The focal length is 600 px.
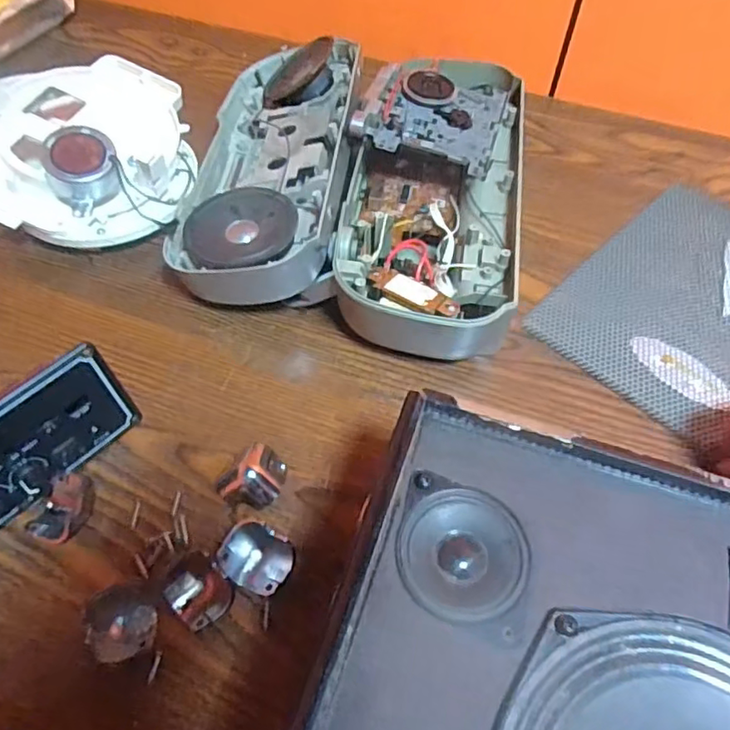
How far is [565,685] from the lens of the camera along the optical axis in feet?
0.685

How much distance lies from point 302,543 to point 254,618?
0.044 metres

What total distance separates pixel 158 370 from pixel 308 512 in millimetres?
135

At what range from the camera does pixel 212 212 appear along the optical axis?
395 millimetres

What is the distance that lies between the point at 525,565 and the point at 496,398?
0.157 metres

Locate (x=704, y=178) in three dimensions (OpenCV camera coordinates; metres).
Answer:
(0.278, -0.153, 0.492)

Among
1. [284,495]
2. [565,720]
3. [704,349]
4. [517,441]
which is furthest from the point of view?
[704,349]

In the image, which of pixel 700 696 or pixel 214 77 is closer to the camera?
pixel 700 696

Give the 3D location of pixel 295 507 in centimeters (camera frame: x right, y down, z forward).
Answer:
(-3.8, 7.9, 33.3)

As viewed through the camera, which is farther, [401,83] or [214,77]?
[214,77]

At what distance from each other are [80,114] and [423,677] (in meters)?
0.432

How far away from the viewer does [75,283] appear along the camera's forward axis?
416 millimetres

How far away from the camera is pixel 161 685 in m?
0.285

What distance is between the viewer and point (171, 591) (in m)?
0.301

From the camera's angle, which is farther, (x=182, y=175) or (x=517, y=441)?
(x=182, y=175)

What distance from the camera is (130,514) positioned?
1.073 feet

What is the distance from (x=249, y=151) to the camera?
1.604 ft

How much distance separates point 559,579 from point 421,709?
0.225 feet

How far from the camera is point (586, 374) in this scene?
0.389 metres

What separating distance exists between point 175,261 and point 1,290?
12.9 centimetres

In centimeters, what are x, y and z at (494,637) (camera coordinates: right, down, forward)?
(4.7, 9.9, 21.8)

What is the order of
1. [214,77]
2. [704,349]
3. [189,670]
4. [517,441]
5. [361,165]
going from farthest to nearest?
[214,77]
[361,165]
[704,349]
[189,670]
[517,441]

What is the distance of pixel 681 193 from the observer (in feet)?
1.586
